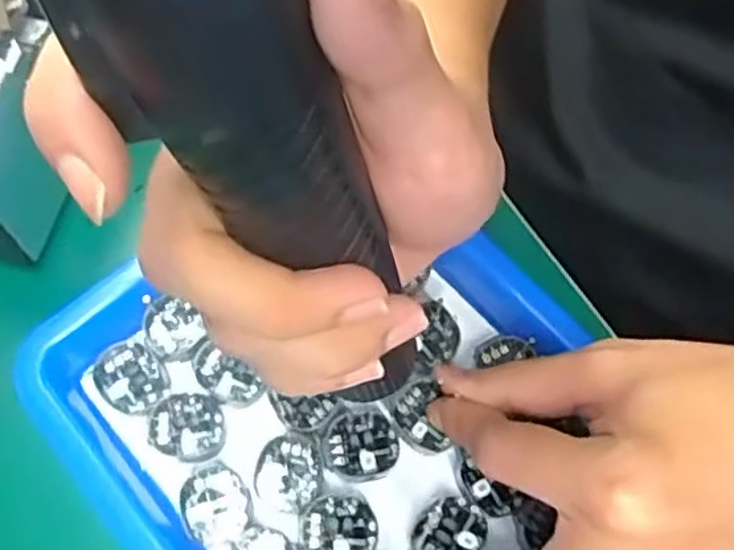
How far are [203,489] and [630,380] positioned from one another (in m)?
0.15

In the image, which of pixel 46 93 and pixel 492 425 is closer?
pixel 46 93

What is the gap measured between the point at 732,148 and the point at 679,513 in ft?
0.40

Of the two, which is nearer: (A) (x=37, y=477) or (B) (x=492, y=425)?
(B) (x=492, y=425)

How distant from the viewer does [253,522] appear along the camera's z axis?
0.28 meters

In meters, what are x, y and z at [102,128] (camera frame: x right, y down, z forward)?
(-0.047, -0.026, 0.136)

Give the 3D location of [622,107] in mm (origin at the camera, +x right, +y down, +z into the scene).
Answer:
(92, -60, 276)

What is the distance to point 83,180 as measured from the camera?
0.444ft

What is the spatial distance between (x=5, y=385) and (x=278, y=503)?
129mm

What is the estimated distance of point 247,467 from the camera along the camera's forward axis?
11.20 inches

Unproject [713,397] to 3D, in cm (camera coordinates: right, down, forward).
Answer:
(9.9, 3.5, 21.9)

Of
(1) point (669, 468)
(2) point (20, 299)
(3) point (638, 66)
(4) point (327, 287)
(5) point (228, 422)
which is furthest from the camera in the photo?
(2) point (20, 299)

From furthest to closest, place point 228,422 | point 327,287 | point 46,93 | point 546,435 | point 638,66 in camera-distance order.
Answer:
point 228,422
point 638,66
point 546,435
point 327,287
point 46,93

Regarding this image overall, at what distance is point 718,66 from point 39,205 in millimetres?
260

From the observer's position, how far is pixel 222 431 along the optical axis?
0.949 ft

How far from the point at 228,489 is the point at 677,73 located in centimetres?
21.3

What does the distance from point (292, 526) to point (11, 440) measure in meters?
0.13

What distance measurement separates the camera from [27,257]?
318 mm

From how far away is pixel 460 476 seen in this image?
0.921ft

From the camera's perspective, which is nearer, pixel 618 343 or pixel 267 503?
pixel 618 343

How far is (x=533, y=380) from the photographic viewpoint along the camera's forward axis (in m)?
0.26

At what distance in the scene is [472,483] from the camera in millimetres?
281

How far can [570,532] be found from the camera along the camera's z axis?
220 mm
